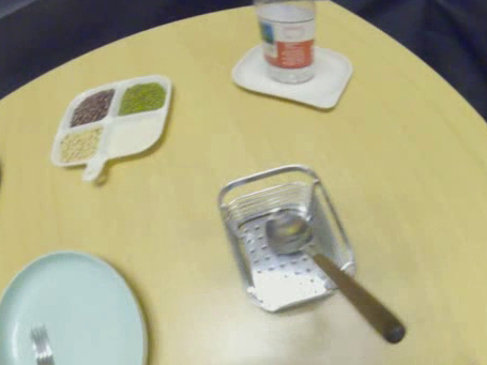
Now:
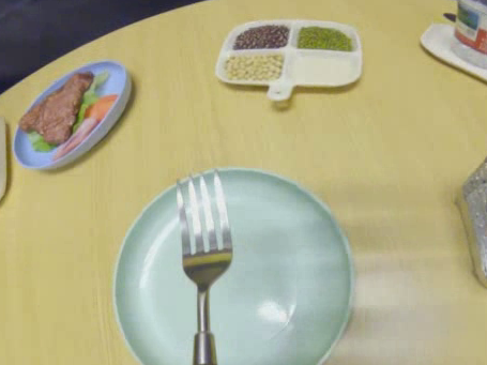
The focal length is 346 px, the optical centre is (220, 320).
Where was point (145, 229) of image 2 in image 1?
[7, 310]
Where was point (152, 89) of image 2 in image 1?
[11, 174]
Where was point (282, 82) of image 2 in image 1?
[96, 159]
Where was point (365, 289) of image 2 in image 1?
[170, 333]
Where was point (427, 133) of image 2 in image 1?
[223, 177]
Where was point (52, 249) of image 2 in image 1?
out of view
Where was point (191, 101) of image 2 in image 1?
[37, 185]
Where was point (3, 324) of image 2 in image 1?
out of view
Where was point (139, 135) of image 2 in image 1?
[2, 222]
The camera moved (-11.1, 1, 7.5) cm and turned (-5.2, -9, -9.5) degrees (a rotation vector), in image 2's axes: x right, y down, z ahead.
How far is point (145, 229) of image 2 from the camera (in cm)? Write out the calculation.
Same point in image 1: (7, 310)
Lens distortion: too large to triangulate
Depth by eye ~ 29.4 cm
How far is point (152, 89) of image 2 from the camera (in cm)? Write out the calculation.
Same point in image 1: (11, 174)
Lens distortion: too large to triangulate
Depth by eye ~ 33.2 cm
